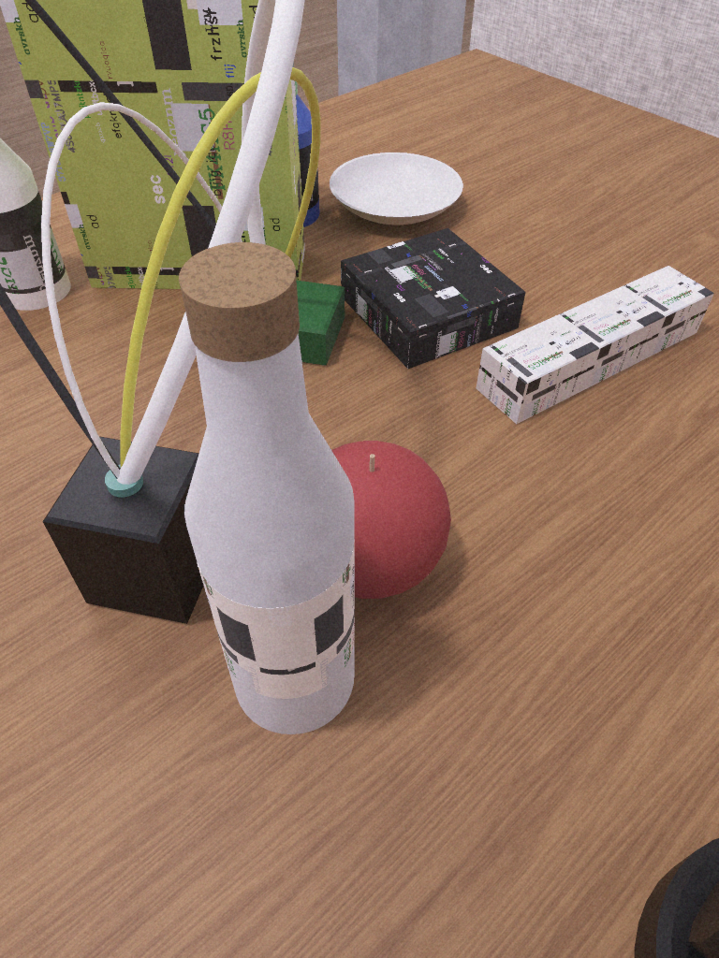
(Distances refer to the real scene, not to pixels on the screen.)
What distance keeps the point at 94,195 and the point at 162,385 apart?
298 mm

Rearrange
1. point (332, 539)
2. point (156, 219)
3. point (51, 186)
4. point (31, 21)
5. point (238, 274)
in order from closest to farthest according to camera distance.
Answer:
1. point (238, 274)
2. point (332, 539)
3. point (51, 186)
4. point (31, 21)
5. point (156, 219)

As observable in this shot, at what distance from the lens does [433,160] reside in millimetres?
676

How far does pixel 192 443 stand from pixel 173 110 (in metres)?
0.221

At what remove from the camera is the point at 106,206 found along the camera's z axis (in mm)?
524

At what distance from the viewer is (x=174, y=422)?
0.477 m

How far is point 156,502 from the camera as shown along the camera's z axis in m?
0.335

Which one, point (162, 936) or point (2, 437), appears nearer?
point (162, 936)

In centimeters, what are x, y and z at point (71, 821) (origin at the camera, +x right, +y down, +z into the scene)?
(-12.6, 15.0, 31.4)

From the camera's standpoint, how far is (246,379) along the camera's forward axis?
193 millimetres

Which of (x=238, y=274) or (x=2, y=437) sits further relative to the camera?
(x=2, y=437)

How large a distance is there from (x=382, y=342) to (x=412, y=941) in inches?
14.91

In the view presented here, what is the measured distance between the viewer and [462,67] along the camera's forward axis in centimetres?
89.2

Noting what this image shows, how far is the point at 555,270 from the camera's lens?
1.960 feet

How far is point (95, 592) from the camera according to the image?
37.2cm

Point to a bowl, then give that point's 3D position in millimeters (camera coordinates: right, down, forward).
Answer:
[395, 187], at (34, -278, 682)

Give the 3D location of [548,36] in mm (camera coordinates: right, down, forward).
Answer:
(225, -528, 853)

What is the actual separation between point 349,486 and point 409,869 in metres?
0.171
